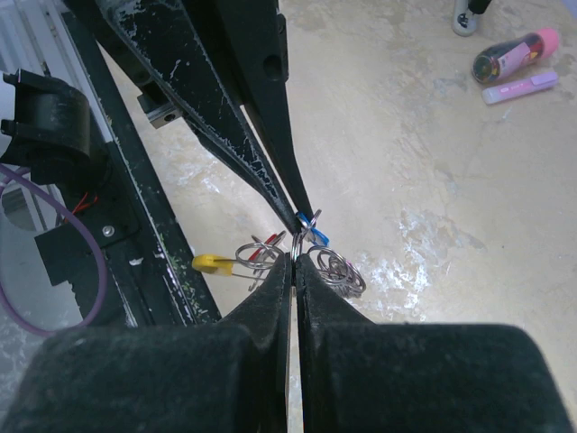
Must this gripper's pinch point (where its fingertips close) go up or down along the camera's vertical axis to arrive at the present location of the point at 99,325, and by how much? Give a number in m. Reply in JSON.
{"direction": "down", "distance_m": 0.103}

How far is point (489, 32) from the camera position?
0.557 meters

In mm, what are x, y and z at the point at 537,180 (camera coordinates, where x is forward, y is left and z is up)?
(493, -343, 57)

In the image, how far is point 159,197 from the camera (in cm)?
45.7

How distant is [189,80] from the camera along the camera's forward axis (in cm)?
12.4

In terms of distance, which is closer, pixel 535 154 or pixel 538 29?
pixel 535 154

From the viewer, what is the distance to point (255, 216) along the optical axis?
0.455 meters

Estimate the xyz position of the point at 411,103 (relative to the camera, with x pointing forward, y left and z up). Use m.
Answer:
(0.513, -0.170, 0.172)

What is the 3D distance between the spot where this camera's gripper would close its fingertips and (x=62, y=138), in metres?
0.289

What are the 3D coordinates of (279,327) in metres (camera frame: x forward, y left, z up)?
(0.076, 0.003, -0.023)

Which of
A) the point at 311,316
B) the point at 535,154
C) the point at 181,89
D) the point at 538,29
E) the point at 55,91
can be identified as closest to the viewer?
the point at 311,316

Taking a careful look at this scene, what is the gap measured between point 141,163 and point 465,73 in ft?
1.609

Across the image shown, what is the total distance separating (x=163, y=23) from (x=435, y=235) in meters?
0.428

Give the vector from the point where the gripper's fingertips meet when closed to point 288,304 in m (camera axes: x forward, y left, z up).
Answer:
(-0.057, 0.001, -0.006)

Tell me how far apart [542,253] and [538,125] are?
193 millimetres

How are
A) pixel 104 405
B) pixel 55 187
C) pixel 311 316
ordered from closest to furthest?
pixel 104 405
pixel 311 316
pixel 55 187

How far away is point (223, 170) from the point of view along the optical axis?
470 mm

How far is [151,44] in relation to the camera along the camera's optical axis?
110 mm

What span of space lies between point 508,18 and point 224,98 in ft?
2.094

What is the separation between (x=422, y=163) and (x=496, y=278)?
178 millimetres

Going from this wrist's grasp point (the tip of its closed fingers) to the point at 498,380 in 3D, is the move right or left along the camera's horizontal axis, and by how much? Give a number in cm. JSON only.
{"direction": "right", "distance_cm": 1.9}

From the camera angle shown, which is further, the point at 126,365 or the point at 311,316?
the point at 311,316

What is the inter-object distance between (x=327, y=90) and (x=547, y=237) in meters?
0.363

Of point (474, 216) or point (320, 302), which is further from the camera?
point (474, 216)

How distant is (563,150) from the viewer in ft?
1.667

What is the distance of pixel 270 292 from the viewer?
0.098 m

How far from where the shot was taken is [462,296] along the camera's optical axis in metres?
0.443
